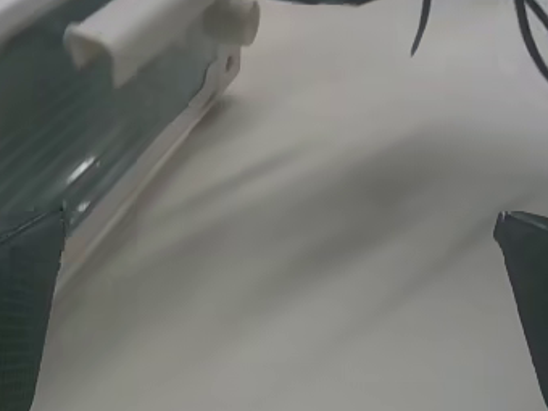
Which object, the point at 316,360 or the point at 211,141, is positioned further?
the point at 211,141

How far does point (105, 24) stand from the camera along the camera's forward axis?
0.862ft

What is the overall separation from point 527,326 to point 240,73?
1.490 feet

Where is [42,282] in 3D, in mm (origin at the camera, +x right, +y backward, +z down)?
(-33, -89, 11)

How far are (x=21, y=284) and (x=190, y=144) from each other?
37.8cm

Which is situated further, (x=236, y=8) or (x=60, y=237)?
(x=236, y=8)

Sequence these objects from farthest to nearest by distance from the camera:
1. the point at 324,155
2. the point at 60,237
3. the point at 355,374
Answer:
the point at 324,155 → the point at 355,374 → the point at 60,237

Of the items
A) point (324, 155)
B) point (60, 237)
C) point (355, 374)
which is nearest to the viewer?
point (60, 237)

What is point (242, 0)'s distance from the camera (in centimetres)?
39.0

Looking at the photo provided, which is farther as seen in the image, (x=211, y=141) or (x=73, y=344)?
(x=211, y=141)

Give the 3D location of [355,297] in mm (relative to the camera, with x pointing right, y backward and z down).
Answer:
(45, -358, 51)

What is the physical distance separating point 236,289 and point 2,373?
28.4cm

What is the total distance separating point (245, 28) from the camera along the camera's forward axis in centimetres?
40.4

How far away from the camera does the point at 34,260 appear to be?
0.279 ft

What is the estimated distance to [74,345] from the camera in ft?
1.05

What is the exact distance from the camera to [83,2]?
266 millimetres

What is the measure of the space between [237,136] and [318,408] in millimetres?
221

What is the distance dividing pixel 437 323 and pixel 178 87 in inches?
8.25

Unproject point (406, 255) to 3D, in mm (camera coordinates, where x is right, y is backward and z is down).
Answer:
(78, -384, 30)

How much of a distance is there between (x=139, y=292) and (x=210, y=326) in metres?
0.04

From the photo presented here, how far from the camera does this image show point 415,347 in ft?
1.09

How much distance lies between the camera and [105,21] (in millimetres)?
265

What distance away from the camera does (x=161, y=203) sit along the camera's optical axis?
404mm
